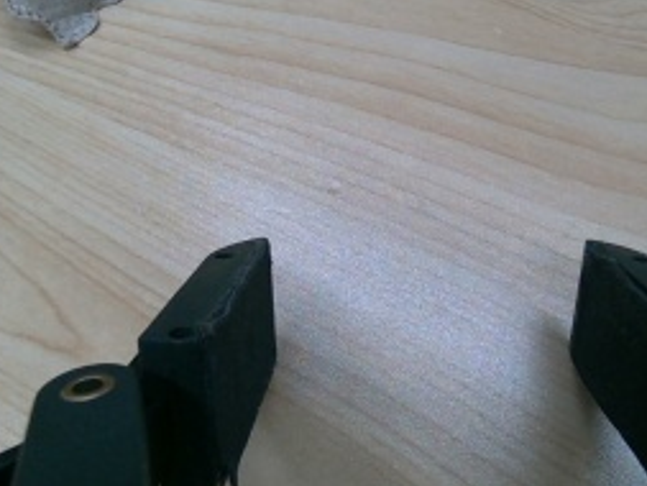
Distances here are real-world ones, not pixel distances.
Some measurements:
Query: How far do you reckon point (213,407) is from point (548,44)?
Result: about 5.2 inches
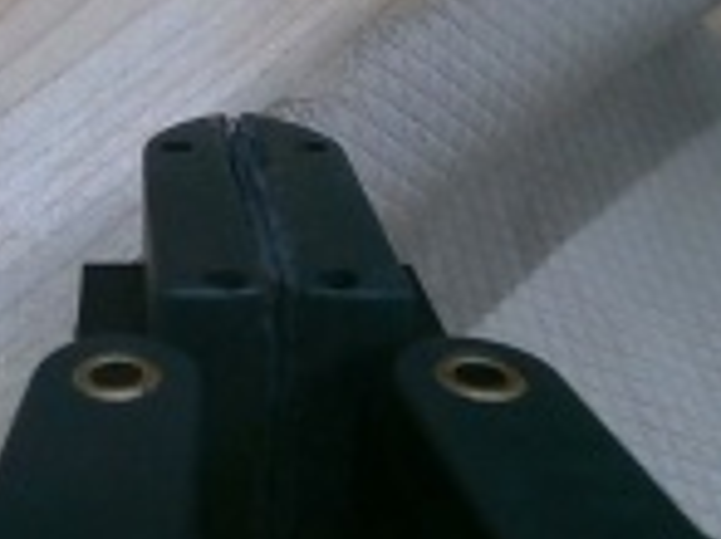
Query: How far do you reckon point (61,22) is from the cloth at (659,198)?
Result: about 3.9 inches
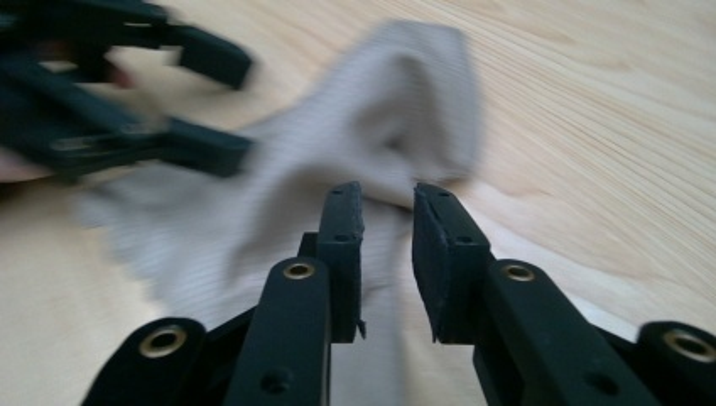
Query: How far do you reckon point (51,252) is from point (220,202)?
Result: about 3.2 inches
